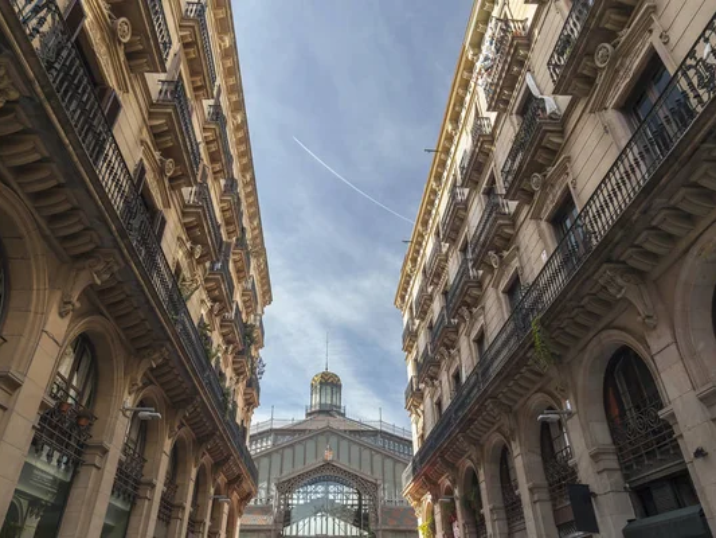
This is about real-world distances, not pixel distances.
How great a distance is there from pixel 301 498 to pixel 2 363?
32.7 meters

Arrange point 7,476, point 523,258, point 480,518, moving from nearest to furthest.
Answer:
point 7,476, point 523,258, point 480,518

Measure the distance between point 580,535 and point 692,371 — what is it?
18.1 ft

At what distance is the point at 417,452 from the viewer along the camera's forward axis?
90.9 feet

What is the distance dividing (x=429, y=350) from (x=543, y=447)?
11.6m

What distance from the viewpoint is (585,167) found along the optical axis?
12.1 metres

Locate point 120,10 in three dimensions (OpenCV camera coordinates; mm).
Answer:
(-5233, -5689, 11361)

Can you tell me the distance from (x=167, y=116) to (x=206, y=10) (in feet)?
19.7

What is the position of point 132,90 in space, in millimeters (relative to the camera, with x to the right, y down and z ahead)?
(-5341, -4210, 12219)

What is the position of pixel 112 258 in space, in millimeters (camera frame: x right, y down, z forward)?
(-4378, -179, 9191)

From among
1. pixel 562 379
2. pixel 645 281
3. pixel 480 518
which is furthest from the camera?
pixel 480 518

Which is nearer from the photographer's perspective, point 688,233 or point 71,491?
point 688,233

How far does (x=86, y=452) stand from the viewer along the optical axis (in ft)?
34.8

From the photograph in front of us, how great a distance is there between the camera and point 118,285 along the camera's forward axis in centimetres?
1008

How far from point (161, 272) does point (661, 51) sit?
452 inches

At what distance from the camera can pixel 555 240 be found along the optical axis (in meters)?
13.7

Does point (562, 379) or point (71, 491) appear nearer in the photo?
point (71, 491)

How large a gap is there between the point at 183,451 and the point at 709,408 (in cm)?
1489

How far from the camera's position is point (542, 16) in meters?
14.9

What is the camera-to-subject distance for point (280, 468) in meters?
41.5

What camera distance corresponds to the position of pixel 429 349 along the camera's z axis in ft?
85.2

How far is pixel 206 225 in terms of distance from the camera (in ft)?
54.9

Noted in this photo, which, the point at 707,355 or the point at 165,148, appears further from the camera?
the point at 165,148
